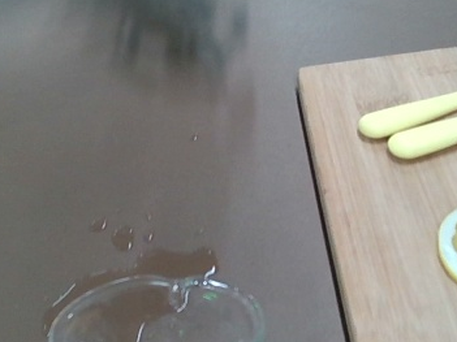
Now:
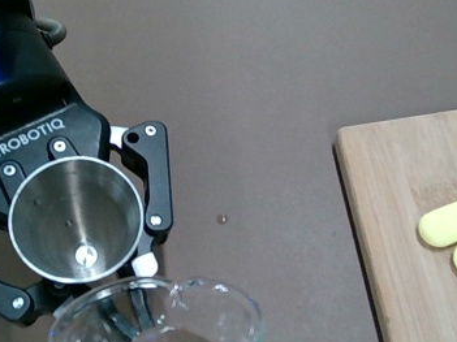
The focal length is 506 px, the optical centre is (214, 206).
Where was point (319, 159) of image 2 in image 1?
[284, 97]
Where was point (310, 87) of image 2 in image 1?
[283, 53]
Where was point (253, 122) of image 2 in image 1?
[231, 75]
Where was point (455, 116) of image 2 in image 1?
[400, 57]
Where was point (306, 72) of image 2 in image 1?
[281, 43]
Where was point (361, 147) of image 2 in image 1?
[315, 78]
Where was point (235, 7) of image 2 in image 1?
[229, 7]
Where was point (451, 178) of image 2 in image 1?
[392, 95]
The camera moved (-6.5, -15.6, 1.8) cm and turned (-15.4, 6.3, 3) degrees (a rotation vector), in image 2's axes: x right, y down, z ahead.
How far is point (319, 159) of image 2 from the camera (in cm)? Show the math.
In image 1: (284, 97)
Lens distortion: small
Corrected for the turn = (284, 97) rotated by (15.4, -6.3, -3) degrees = (222, -59)
Shift in y = -59 − 159 = -218 px
Pixels from centre = -59 − 206 = -265 px
Depth = (focal length × move down − pixels from centre × move ahead) ÷ shift = (506 × (-15.6) − (-265) × 1.8) ÷ (-218) = (-7893.6 − (-477)) ÷ (-218) = -7416.6 ÷ (-218) = 34.0 cm
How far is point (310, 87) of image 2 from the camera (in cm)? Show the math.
In image 1: (283, 53)
Lens distortion: small
Corrected for the turn = (283, 53) rotated by (15.4, -6.3, -3) degrees = (219, -113)
Shift in y = -113 − 87 = -200 px
Pixels from centre = -113 − 206 = -319 px
Depth = (focal length × move down − pixels from centre × move ahead) ÷ shift = (506 × (-15.6) − (-319) × 1.8) ÷ (-200) = (-7893.6 − (-574.2)) ÷ (-200) = -7319.4 ÷ (-200) = 36.6 cm
